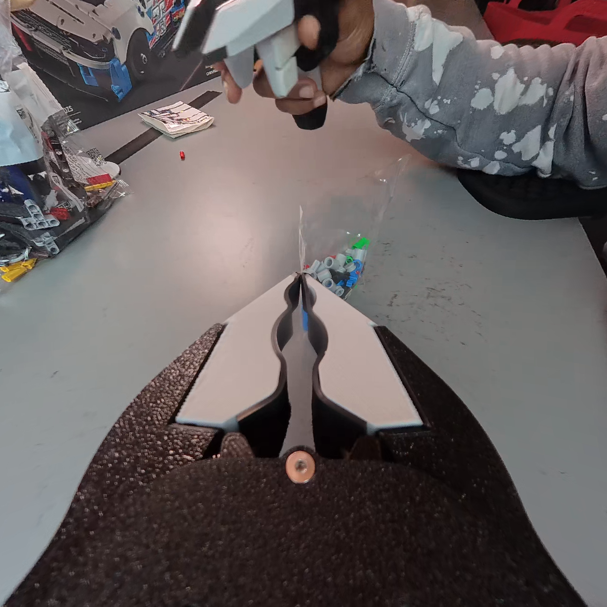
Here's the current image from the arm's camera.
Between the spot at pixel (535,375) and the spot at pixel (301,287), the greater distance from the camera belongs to the spot at pixel (535,375).
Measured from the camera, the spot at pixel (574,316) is 8.6 inches away.
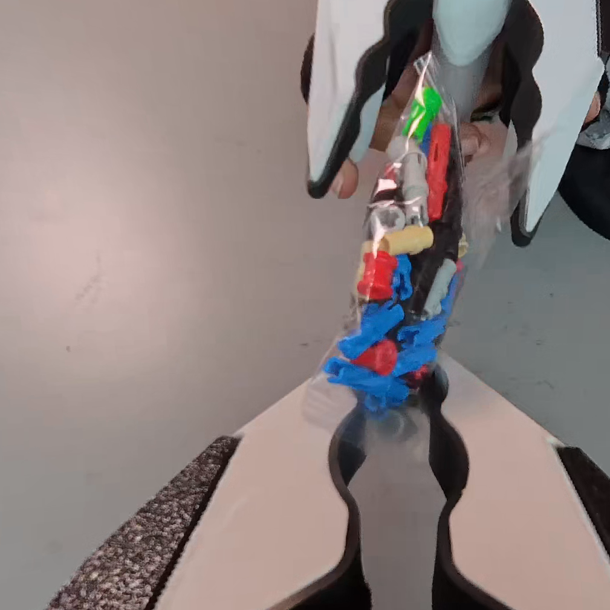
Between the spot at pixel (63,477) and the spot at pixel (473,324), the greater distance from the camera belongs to the spot at pixel (473,324).
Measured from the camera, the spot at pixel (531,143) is 5.5 inches away.
